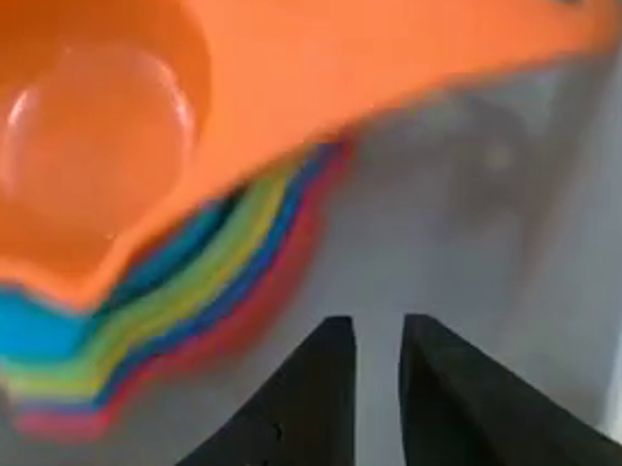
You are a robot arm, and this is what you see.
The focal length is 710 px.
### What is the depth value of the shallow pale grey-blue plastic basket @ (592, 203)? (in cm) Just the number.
16.8

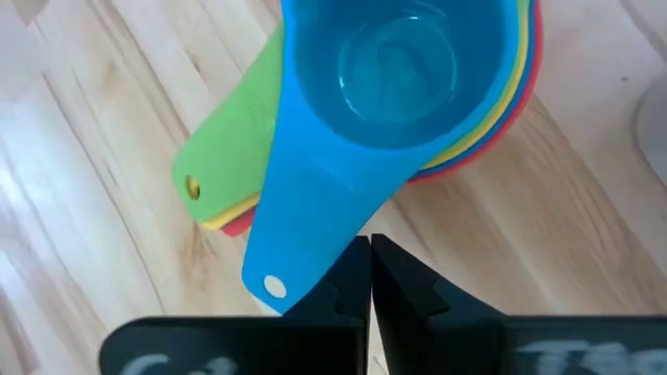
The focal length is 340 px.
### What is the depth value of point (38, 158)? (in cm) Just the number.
22.4

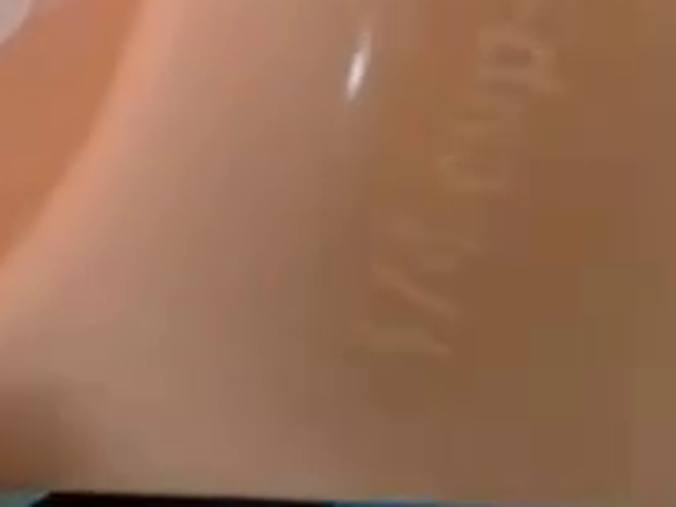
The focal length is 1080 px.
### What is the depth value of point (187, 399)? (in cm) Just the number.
6.6

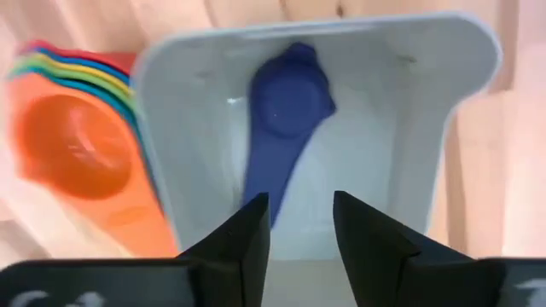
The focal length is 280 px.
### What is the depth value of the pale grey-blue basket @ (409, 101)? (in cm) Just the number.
18.3

